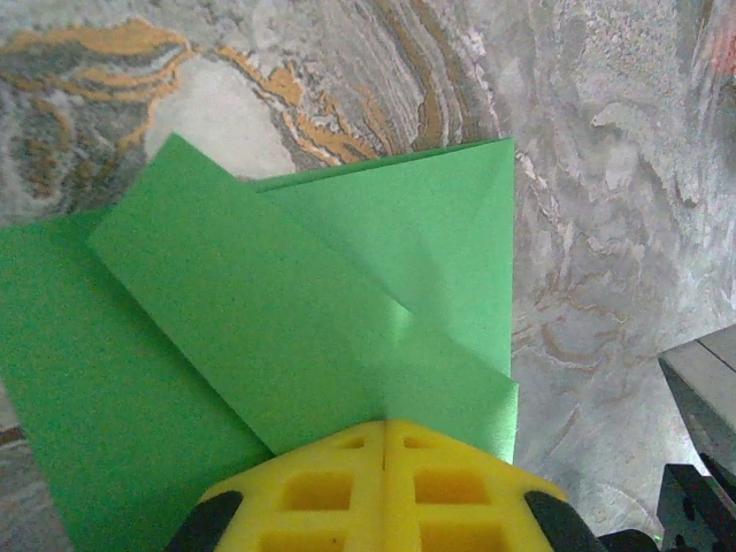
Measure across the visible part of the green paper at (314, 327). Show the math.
Actual size: about 3.0 cm
Opposite edges: (246, 421), (357, 270)
Size in the image = sqrt((357 - 246)^2 + (421 - 270)^2) = 187 px
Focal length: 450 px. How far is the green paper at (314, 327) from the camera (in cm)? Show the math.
Distance = focal length * actual size / size in the image = 450 * 3.0 / 187 = 7.2 cm
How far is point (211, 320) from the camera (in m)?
0.064
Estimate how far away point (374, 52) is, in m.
0.074
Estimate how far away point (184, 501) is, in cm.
6.8
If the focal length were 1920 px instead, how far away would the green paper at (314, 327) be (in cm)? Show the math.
Distance = focal length * actual size / size in the image = 1920 * 3.0 / 187 = 30.8 cm
